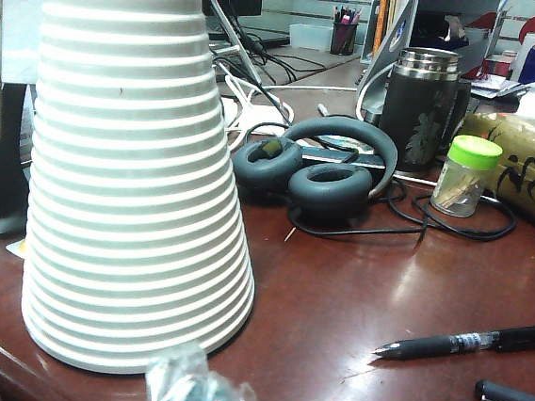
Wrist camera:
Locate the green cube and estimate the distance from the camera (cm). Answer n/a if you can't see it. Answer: n/a
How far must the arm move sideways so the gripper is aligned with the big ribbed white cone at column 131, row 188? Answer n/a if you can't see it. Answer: 5.5 cm to the left.
